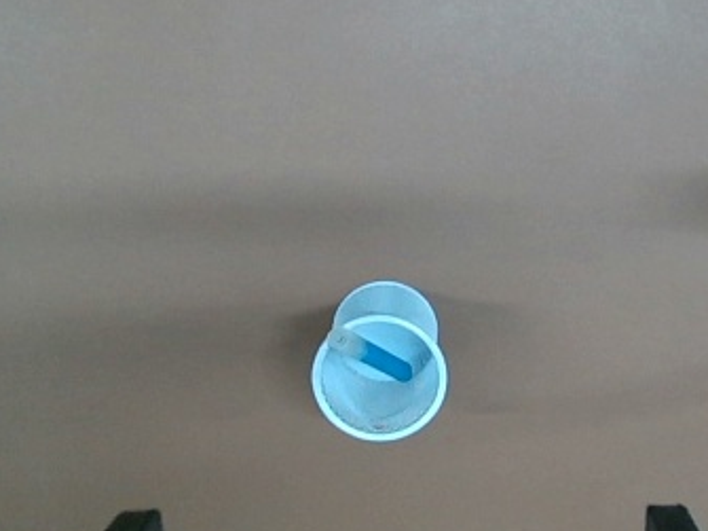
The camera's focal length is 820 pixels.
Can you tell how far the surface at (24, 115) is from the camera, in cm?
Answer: Around 63.4 cm.
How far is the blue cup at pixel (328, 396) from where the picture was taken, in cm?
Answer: Around 56.8 cm.
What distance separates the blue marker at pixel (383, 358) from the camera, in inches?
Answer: Around 24.8 in.
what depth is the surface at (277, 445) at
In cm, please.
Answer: Around 67.8 cm.
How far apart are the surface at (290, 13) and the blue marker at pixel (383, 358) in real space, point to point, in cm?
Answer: Around 26.5 cm.
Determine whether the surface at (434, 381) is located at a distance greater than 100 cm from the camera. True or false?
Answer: False.
